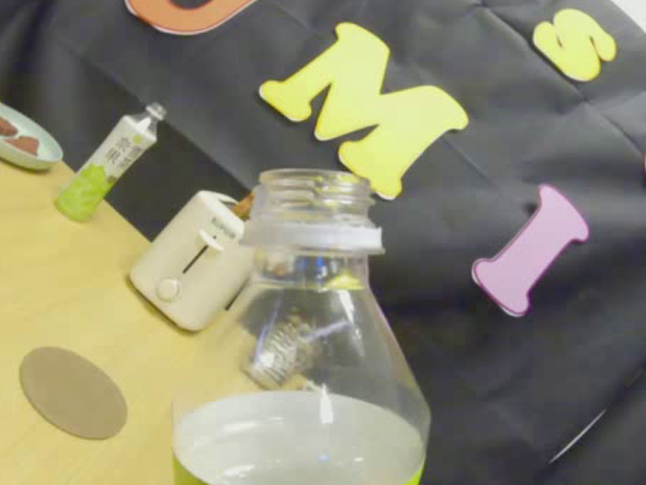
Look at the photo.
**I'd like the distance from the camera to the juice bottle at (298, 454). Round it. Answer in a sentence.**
Seen from the camera, the juice bottle at (298, 454) lies at a depth of 8 cm.

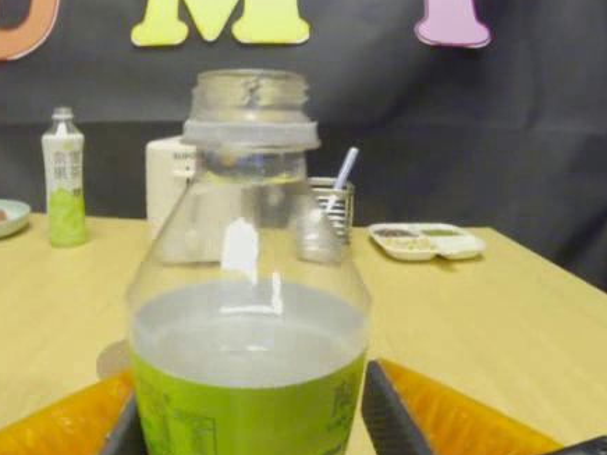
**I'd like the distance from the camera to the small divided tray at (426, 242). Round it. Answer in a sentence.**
Seen from the camera, the small divided tray at (426, 242) lies at a depth of 62 cm.

